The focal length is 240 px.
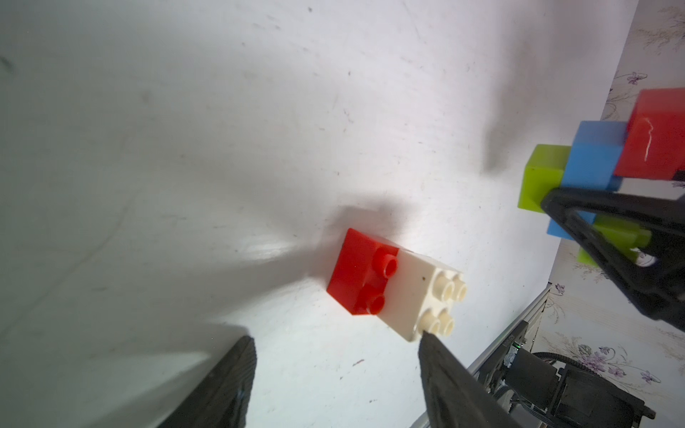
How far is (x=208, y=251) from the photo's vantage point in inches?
3.02

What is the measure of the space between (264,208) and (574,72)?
1.197 feet

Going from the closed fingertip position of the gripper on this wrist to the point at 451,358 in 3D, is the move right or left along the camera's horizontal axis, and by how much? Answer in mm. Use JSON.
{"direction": "right", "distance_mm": 36}

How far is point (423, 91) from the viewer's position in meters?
0.116

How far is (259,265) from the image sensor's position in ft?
0.293

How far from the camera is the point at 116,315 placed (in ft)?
0.217

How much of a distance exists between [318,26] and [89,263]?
3.56 inches

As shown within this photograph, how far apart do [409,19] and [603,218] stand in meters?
0.161

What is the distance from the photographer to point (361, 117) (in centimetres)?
9.8

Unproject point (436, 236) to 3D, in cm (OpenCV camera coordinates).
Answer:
(6.6, 1.7, 16.2)

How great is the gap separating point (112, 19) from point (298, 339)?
0.381ft

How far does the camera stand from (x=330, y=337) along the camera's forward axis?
0.406ft

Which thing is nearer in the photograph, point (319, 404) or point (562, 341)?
point (319, 404)

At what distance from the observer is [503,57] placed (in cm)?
15.6

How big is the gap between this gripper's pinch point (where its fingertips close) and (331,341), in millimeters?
33

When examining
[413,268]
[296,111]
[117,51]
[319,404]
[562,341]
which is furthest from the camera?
[562,341]

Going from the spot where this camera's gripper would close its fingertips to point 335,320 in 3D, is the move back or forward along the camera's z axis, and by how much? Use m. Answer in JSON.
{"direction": "forward", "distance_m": 0.028}

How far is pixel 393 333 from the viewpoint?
6.43 inches

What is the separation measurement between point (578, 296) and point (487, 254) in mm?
568

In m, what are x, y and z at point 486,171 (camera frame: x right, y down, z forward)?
(0.112, -0.028, 0.182)

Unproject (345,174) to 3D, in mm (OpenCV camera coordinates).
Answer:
(3, -14, 101)

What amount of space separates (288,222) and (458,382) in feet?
0.236

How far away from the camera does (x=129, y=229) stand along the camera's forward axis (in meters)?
0.063

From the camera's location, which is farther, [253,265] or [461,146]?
[461,146]

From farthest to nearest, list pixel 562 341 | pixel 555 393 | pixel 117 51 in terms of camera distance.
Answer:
1. pixel 562 341
2. pixel 555 393
3. pixel 117 51

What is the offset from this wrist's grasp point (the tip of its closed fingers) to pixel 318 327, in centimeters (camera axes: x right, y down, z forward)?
(-1.0, 0.3, 2.2)

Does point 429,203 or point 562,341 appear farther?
point 562,341
